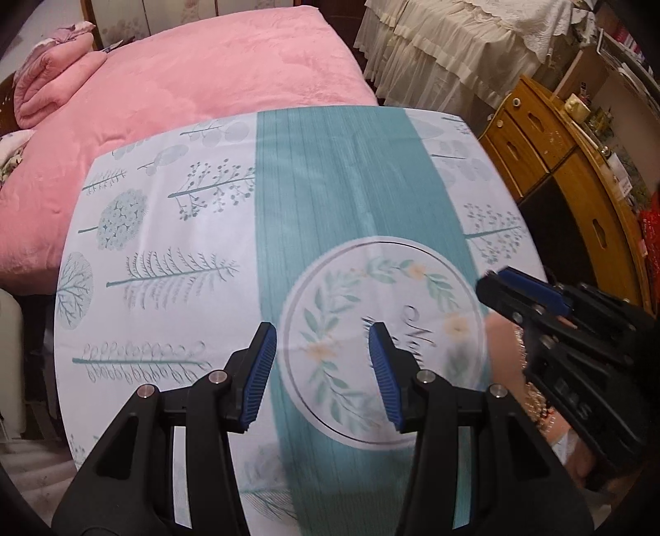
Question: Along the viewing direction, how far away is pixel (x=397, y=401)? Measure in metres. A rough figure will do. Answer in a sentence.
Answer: The camera is separated from pixel (x=397, y=401) by 0.07 m.

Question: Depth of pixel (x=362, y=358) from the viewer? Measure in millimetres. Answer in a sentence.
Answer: The camera sees pixel (x=362, y=358) at a depth of 203 mm.

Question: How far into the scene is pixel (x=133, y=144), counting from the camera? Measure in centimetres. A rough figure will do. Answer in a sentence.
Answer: In this image, the depth of pixel (x=133, y=144) is roughly 29 cm.

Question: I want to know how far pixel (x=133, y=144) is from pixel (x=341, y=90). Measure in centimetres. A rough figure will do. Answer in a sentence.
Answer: Taking depth into account, pixel (x=133, y=144) and pixel (x=341, y=90) are 50 cm apart.

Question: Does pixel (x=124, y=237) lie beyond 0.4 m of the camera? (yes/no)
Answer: no

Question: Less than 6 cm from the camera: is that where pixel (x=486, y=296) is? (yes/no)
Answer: no

